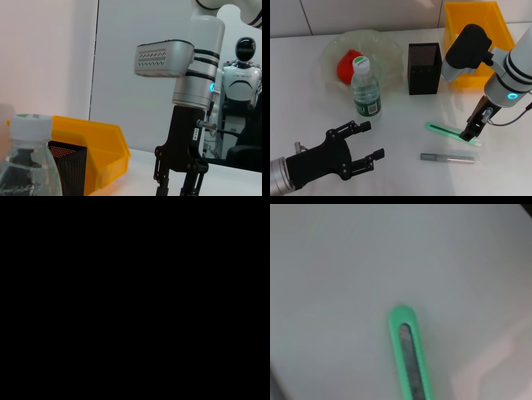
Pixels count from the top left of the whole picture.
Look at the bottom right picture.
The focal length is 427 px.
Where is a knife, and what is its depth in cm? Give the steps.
Pixel: (417, 381)
Edges: (401, 385), (430, 380)
Size in pixels = sqrt((430 - 401)^2 + (385 - 380)^2) = 29 px
Real size: about 1.5 cm
Distance = focal length * real size / size in pixels = 427 * 1.5 / 29 = 22.1 cm
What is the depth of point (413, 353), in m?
0.22
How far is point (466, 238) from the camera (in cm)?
23.8
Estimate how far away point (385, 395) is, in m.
0.22
